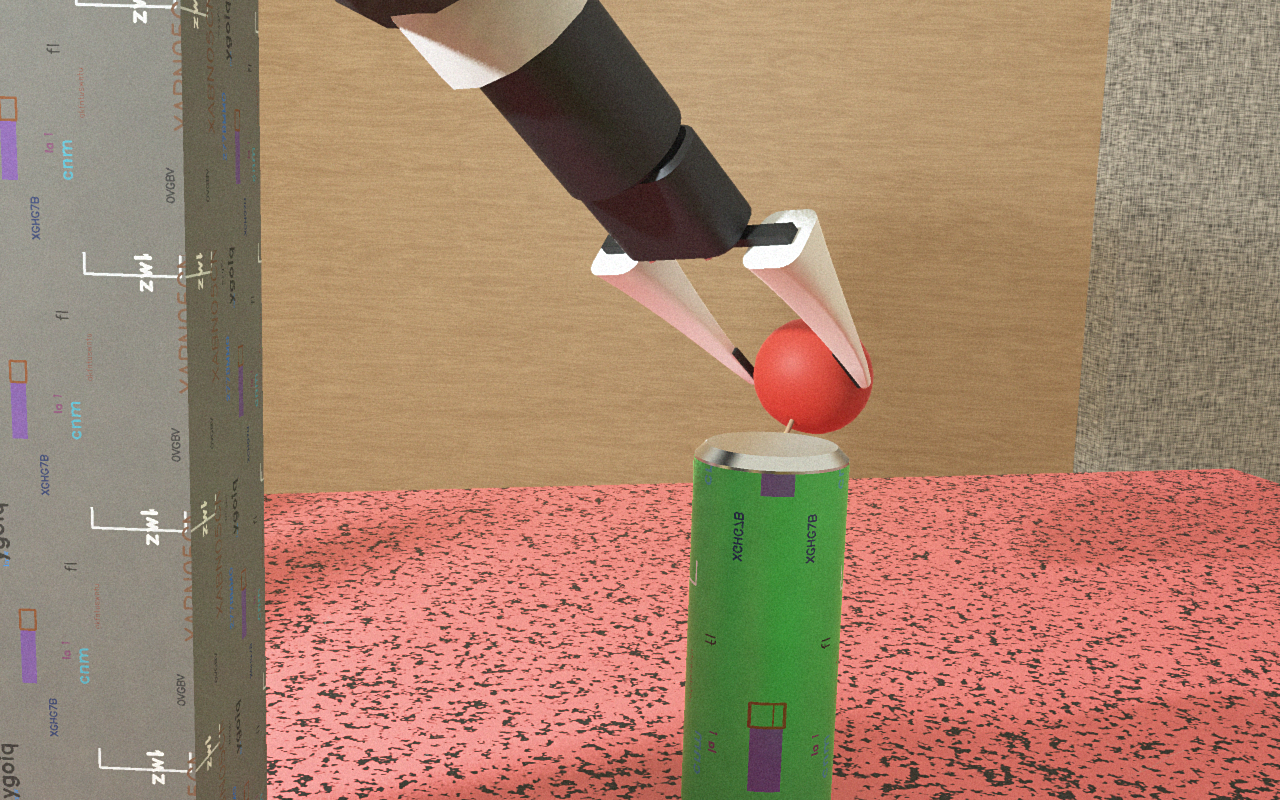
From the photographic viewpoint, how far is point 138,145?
0.968 ft

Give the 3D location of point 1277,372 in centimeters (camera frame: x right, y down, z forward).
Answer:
(72.6, -3.1, 161.9)

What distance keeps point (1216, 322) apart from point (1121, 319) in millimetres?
121

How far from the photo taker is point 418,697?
606mm

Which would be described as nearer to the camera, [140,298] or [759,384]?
[140,298]

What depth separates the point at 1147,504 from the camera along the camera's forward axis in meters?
1.017

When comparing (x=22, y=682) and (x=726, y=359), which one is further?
(x=726, y=359)

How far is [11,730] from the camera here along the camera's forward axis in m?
0.317

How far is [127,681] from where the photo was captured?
31.4 cm

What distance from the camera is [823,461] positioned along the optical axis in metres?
0.468

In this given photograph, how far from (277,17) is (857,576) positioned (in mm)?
2469

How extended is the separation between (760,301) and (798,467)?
2.454m

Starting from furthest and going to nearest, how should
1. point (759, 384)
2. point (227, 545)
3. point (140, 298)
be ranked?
point (759, 384)
point (227, 545)
point (140, 298)

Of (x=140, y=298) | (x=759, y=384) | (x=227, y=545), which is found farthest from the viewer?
(x=759, y=384)

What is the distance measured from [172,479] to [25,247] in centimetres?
5.7

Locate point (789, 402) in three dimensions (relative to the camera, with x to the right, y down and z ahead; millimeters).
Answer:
(73, 1, 694)

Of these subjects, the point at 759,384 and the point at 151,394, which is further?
the point at 759,384

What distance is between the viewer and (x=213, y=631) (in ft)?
1.068

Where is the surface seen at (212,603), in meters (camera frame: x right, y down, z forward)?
(-0.097, 0.046, 0.324)

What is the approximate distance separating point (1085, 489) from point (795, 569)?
65.7cm

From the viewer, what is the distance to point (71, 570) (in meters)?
0.310

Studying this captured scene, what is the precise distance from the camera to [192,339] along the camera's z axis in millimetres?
305

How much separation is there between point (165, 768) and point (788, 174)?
8.602 ft
